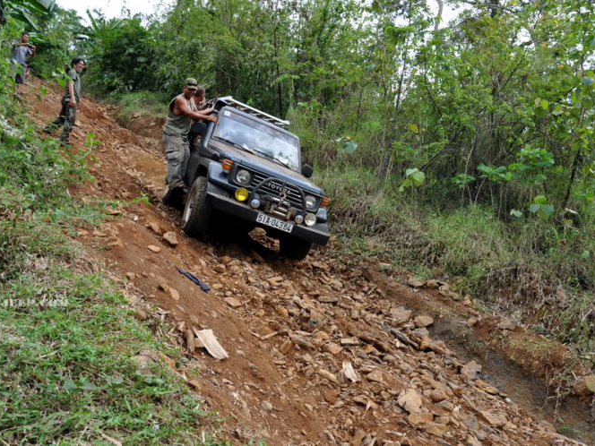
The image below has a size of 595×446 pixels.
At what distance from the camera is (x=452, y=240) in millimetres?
6879

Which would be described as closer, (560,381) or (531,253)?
(560,381)

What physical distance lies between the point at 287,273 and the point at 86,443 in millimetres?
4346

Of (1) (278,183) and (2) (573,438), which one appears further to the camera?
(1) (278,183)

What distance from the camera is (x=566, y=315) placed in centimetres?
546

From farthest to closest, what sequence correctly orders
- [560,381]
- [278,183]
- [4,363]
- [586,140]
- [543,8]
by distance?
1. [543,8]
2. [278,183]
3. [560,381]
4. [586,140]
5. [4,363]

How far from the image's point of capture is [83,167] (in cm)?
416

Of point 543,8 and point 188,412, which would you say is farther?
point 543,8

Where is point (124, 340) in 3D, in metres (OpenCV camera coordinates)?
(-0.97, 0.66, 2.69)

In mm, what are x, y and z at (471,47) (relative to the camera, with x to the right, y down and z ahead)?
(3053, -3084, 8430)

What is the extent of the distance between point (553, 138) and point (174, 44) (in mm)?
11474

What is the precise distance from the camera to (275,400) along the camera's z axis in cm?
334

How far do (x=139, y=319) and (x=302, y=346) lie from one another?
169 cm

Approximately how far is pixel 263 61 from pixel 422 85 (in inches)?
194

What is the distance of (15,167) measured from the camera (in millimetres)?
3143

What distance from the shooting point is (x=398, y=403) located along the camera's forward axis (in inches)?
156

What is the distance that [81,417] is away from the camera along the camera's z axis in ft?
6.53

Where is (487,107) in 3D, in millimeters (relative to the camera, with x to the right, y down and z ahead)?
(3021, -1835, 7672)

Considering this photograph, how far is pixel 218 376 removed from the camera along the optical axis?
10.5ft

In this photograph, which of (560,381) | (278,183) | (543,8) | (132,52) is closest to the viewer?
(560,381)

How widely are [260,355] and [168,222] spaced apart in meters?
2.85

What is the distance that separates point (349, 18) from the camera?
38.8 feet

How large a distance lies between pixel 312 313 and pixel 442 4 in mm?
9888
